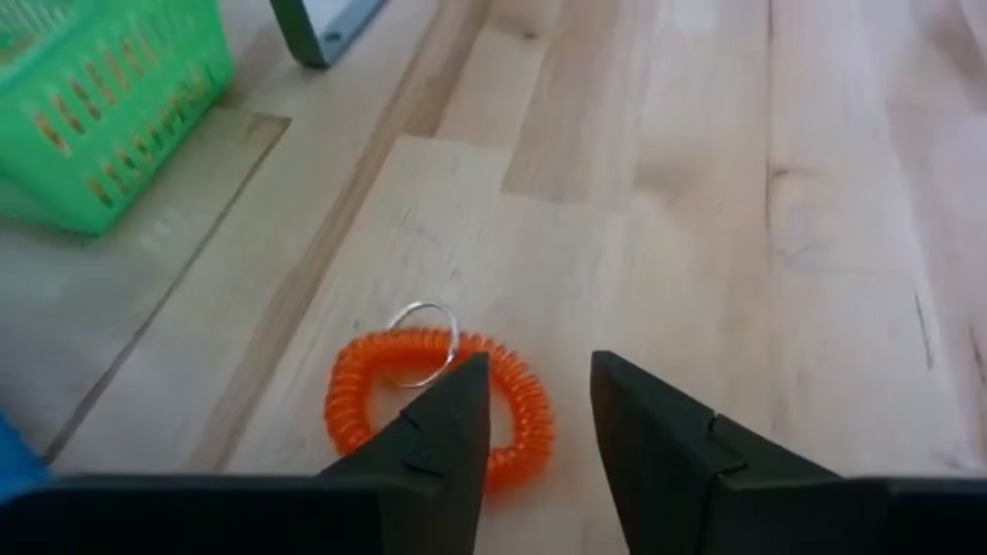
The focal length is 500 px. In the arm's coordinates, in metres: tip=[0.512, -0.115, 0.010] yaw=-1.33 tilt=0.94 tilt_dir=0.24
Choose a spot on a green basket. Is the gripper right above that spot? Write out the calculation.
Green basket: pixel (114, 63)
Going straight down, the gripper lands at: (539, 397)
Error right in the image: about -0.124 m
Error up in the image: about 0.090 m
Image right, in the arm's axes = (cos(yaw), sin(yaw)) = (cos(-1.33), sin(-1.33)) = (0.238, -0.971)
Image up, in the arm's axes = (-sin(yaw), cos(yaw)) = (0.971, 0.238)
Move = error right * image right + error up * image up = -0.124 * (0.238, -0.971) + 0.090 * (0.971, 0.238) = (0.058, 0.142) m
Goal = tip + move = (0.512, -0.115) + (0.058, 0.142) = (0.570, 0.027) m
Distance to move = sqrt(0.058^2 + 0.142^2) = 0.153 m
Lined up (within 0.02 m)? 0.153 >= 0.02, so no
